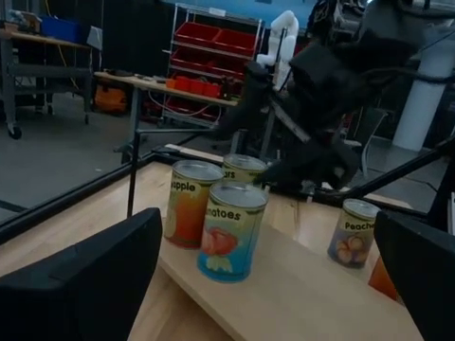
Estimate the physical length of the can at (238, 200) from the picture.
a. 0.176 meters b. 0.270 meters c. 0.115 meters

c. 0.115 meters

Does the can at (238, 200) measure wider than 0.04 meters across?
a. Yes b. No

a. Yes

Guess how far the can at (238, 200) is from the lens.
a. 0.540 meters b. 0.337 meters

b. 0.337 meters

